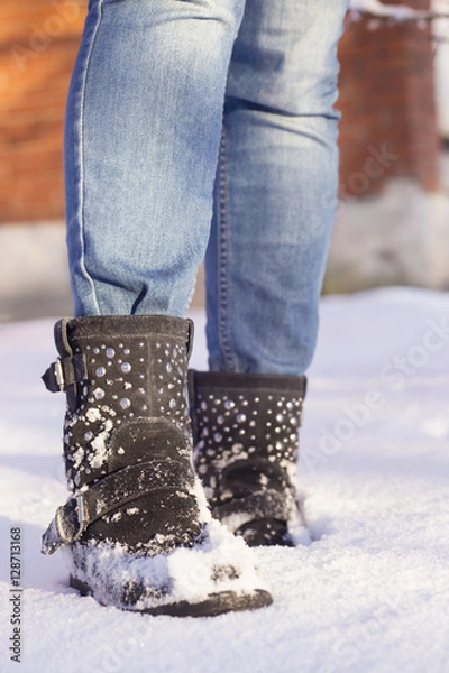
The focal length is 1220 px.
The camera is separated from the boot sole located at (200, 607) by 98.0 centimetres.
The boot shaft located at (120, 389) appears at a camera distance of 108.1 centimetres.
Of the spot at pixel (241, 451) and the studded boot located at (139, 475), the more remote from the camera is the spot at pixel (241, 451).
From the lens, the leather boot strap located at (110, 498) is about 105.6 centimetres away.
